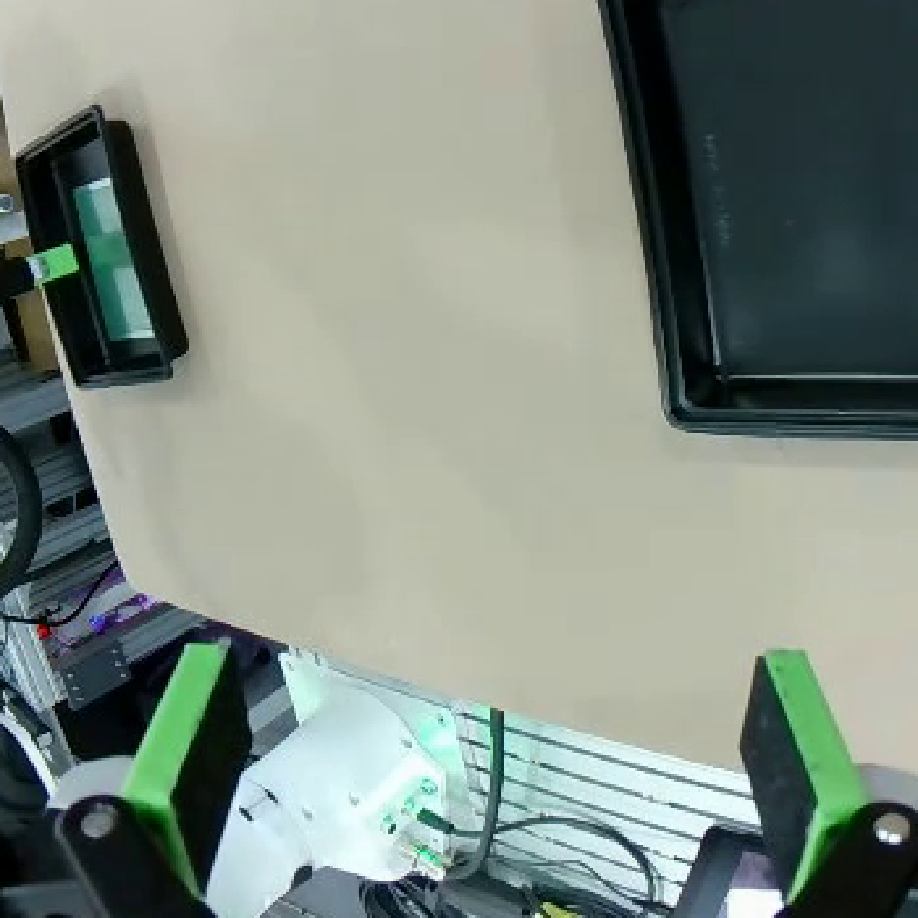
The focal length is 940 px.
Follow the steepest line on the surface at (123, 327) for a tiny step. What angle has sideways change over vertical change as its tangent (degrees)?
87°.
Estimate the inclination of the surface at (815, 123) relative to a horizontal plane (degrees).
1°.
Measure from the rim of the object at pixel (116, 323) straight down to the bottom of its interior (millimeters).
27 mm.
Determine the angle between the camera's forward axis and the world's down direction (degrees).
46°.
